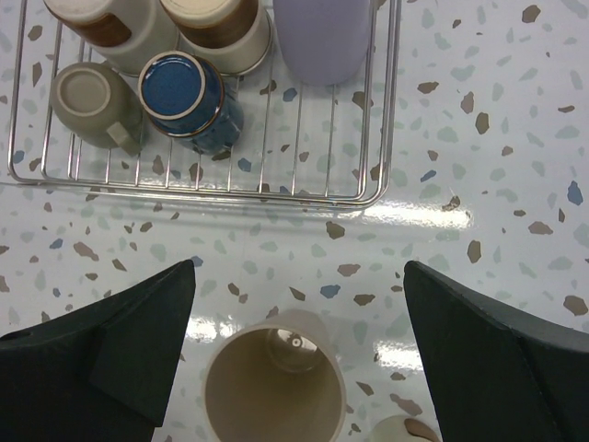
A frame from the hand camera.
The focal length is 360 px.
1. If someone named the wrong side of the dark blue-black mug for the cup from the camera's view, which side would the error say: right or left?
right
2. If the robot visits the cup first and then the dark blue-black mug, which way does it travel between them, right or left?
right
